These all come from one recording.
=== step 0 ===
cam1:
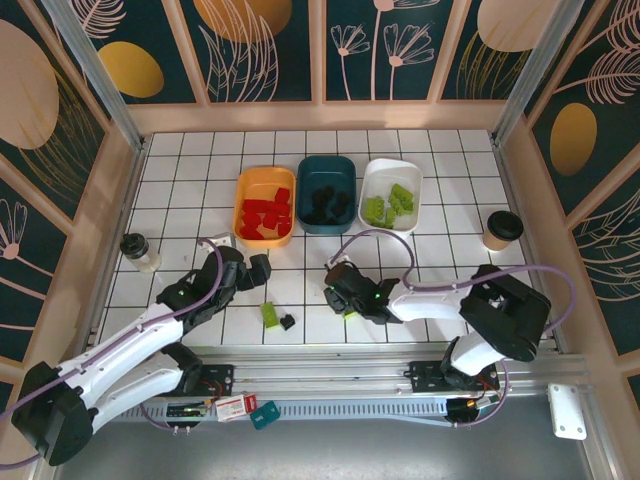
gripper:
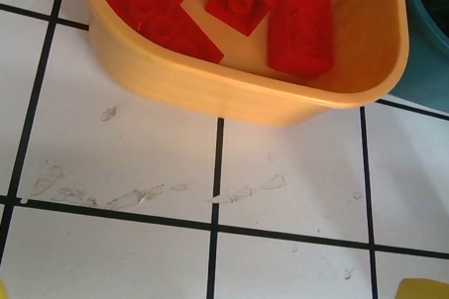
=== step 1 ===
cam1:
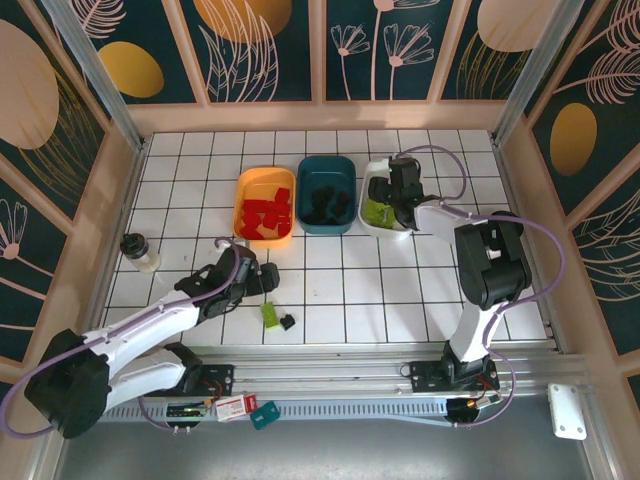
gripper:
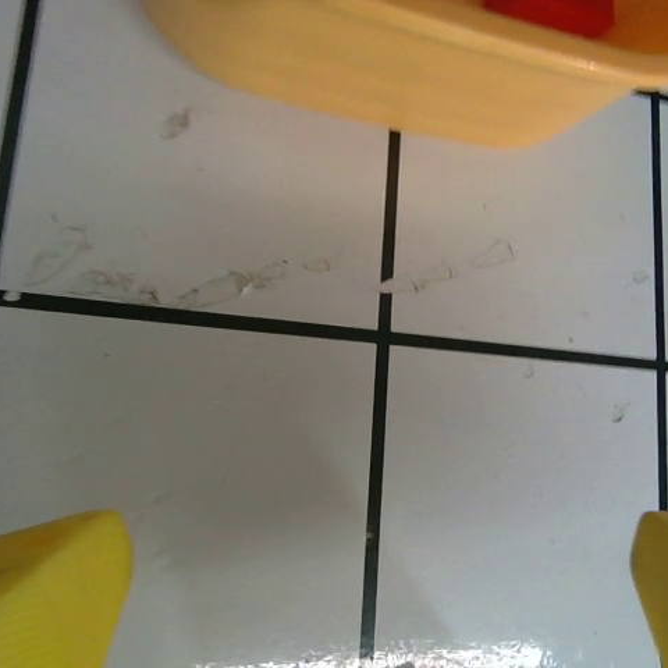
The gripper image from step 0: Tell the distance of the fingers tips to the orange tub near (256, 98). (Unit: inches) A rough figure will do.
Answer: 4 inches
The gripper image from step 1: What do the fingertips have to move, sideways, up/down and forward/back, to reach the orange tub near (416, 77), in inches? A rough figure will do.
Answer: right: 0 inches; up: 3 inches; forward: 3 inches
